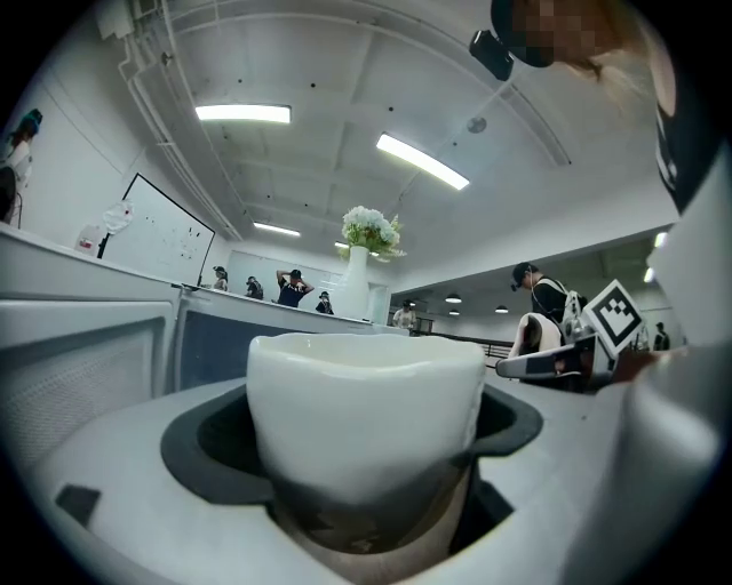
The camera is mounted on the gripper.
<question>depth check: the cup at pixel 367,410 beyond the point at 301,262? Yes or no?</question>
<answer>no</answer>
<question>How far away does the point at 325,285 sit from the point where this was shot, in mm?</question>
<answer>Maybe 5443 mm.</answer>
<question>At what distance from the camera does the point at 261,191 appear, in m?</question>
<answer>Approximately 3.749 m.</answer>
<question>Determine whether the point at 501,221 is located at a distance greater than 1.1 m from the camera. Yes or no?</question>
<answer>yes</answer>
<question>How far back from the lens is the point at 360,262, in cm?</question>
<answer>Maybe 48.6 cm.</answer>
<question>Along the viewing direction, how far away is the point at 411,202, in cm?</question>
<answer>363.9 cm from the camera.</answer>
